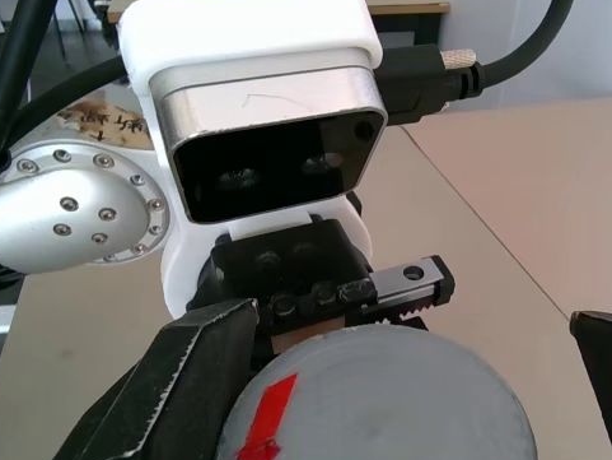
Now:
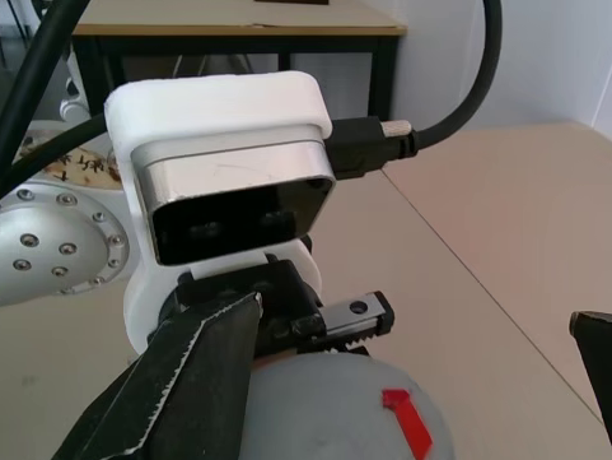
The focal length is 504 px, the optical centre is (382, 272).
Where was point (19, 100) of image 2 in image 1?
moved
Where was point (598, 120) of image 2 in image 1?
out of view
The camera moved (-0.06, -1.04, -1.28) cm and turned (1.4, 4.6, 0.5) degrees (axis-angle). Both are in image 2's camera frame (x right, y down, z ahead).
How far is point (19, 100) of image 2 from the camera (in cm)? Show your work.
Same point in image 1: it moved, so can't triangulate
Depth by eye ≈ 11.0 cm
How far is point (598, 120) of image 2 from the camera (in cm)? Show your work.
Same point in image 1: out of view, so can't triangulate
Depth by eye ≈ 78.9 cm
